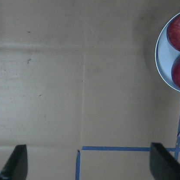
1. How far across, left or right, is the plate at x=163, y=58 from the jaws?
[A] right: 7.2 inches
[B] left: 7.2 inches
A
2. How far does the hand have to reach forward to get level with the plate at x=163, y=58?
[A] 5.8 inches
[B] 11.2 inches
[C] 21.5 inches
B
